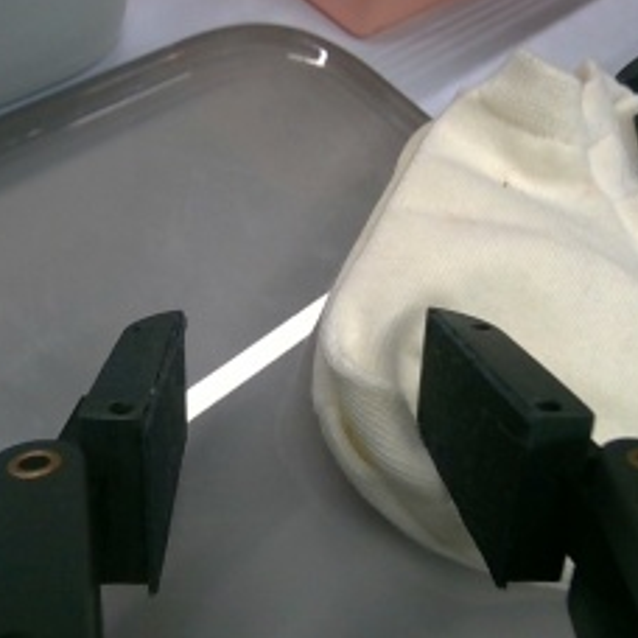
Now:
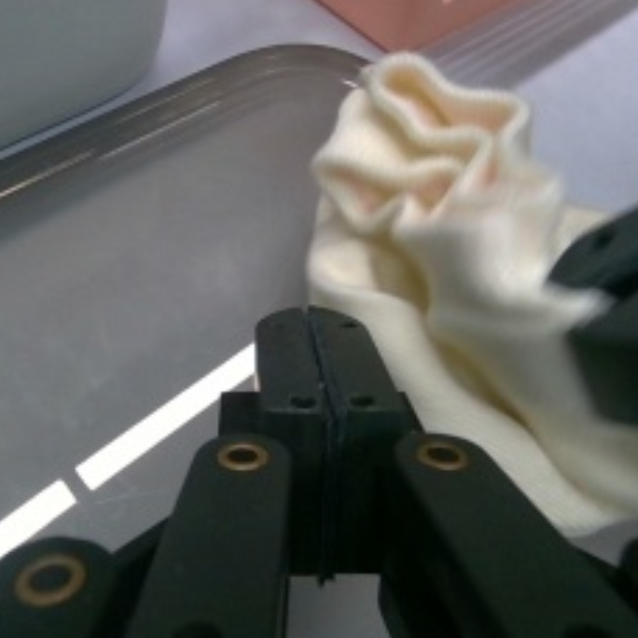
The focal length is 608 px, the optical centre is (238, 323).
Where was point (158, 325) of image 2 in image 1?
[108, 290]
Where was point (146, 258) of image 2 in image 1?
[101, 226]
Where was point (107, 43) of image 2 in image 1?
[67, 16]
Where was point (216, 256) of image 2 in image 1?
[170, 225]
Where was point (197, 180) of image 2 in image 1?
[155, 152]
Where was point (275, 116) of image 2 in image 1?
[237, 92]
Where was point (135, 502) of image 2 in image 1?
hidden
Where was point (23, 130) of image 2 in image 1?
out of view
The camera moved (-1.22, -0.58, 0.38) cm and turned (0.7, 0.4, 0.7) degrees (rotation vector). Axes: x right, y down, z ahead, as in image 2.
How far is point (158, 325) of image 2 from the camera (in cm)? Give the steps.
Match in image 1: (108, 290)
Lens distortion: small
Corrected for the turn = (108, 290) rotated by (-0.7, -0.4, -0.7) degrees = (103, 299)
Parallax in x = 103 − 158 = -55 px
Pixels from centre = 103 − 238 = -135 px
Depth = (focal length × move right − pixels from centre × move ahead) ÷ parallax = (608 × (-1.22) − (-135) × 0.38) ÷ (-55) = (-741.76 − (-51.3)) ÷ (-55) = -690.46 ÷ (-55) = 12.6 cm
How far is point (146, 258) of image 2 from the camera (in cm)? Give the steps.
Match in image 1: (101, 226)
Lens distortion: small
Corrected for the turn = (101, 226) rotated by (-0.7, -0.4, -0.7) degrees = (96, 235)
Parallax in x = 96 − 146 = -50 px
Pixels from centre = 96 − 238 = -142 px
Depth = (focal length × move right − pixels from centre × move ahead) ÷ parallax = (608 × (-1.22) − (-142) × 0.38) ÷ (-50) = (-741.76 − (-53.96)) ÷ (-50) = -687.8 ÷ (-50) = 13.8 cm
